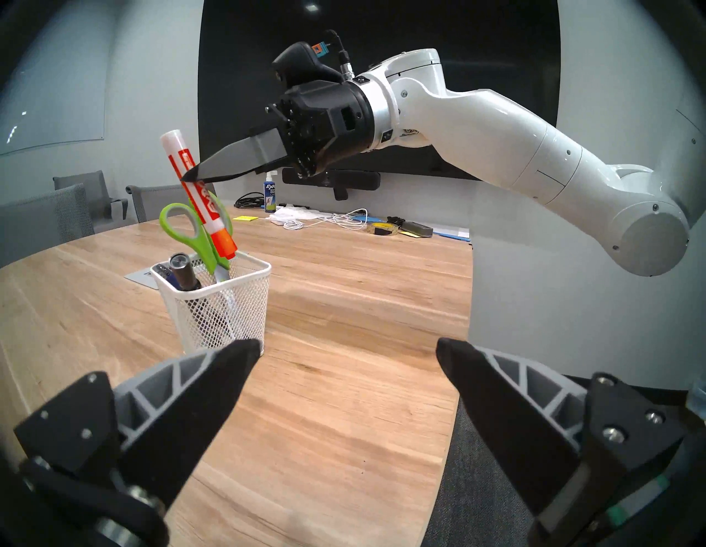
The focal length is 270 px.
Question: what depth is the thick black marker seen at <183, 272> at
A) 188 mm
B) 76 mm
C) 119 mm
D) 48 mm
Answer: A) 188 mm

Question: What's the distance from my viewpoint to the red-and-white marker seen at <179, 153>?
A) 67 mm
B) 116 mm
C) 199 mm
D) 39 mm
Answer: C) 199 mm

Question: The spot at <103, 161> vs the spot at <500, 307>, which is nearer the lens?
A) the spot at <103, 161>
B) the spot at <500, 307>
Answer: B) the spot at <500, 307>

